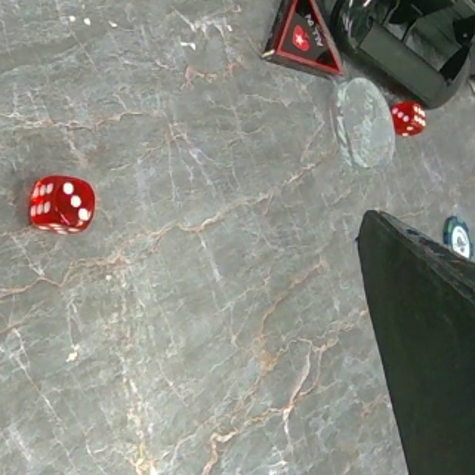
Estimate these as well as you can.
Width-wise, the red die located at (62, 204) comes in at 2.4 cm.
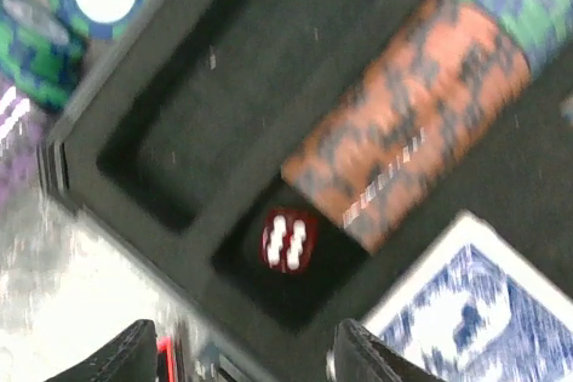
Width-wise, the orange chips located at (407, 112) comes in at 3.7 cm.
